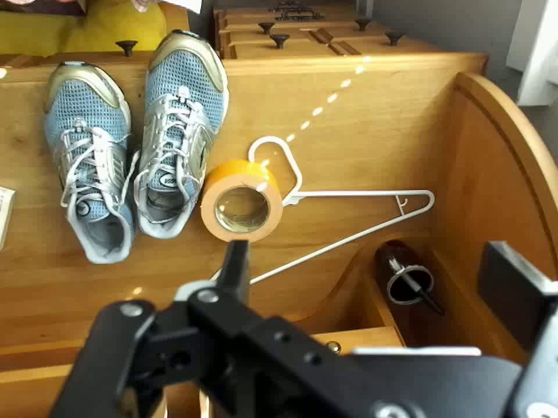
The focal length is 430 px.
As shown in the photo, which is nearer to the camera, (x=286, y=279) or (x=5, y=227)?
(x=5, y=227)

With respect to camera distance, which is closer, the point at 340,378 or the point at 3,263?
the point at 340,378

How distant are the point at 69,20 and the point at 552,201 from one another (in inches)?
31.54

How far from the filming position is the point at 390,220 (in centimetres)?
72.5

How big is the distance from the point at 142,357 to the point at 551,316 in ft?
0.318

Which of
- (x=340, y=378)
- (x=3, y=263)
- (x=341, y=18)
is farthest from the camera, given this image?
(x=341, y=18)

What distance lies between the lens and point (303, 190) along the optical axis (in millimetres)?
671

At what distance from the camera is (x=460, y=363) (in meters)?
0.093

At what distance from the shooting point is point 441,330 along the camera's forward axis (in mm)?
673

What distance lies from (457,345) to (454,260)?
13.0cm

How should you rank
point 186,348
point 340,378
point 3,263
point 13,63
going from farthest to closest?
point 3,263, point 13,63, point 186,348, point 340,378

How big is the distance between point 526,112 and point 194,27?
25.05 inches

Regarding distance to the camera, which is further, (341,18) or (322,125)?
(341,18)

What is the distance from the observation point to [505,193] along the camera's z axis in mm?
526

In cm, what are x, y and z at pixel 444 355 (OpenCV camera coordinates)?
(3.7, 3.3, 9.6)

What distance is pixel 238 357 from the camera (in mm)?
94

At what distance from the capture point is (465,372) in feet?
0.294

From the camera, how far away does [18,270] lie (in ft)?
2.223

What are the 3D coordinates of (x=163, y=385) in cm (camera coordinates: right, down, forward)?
(-3.1, 4.7, 11.3)

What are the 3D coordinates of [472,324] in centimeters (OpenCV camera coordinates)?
(27.3, 16.3, 59.8)

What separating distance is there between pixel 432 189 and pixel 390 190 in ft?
0.239

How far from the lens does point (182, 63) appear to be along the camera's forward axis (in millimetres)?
502
